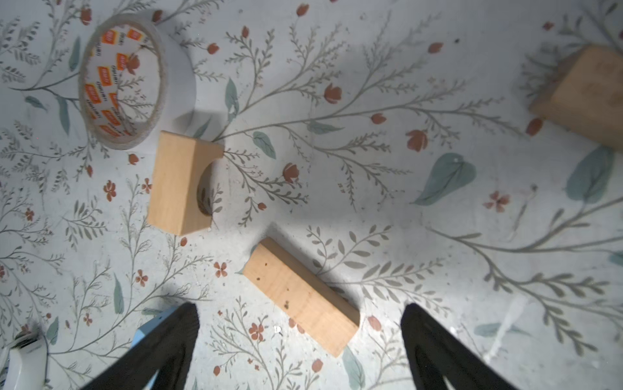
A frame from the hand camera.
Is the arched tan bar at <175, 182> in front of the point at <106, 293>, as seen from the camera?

Yes

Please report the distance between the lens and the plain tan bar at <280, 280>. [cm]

13.7

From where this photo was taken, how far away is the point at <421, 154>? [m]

0.123

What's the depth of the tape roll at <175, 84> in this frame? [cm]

14.8

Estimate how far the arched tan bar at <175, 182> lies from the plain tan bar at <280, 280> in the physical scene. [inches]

3.5

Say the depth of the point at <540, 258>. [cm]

10.9

